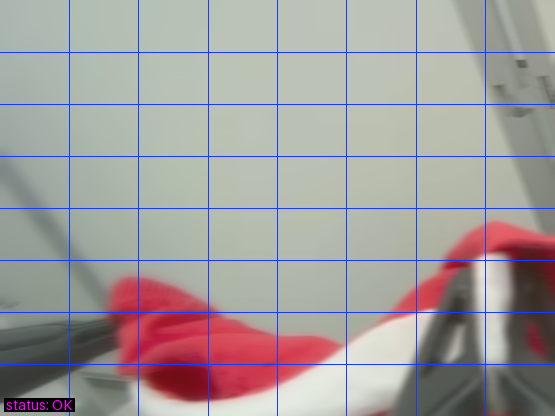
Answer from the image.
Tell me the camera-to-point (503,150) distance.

Roughly 63.1 cm.

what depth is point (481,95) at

I'd say 61.8 cm.

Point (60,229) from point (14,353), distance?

Roughly 108.3 cm in a straight line.

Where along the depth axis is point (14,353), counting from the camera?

About 33.0 cm from the camera.

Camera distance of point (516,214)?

65.6 cm or so.

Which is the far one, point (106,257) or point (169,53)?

It would be point (106,257).

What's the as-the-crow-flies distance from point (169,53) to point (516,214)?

Roughly 51.6 cm in a straight line.

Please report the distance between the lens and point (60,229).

Point (60,229) sits about 137.3 cm away.

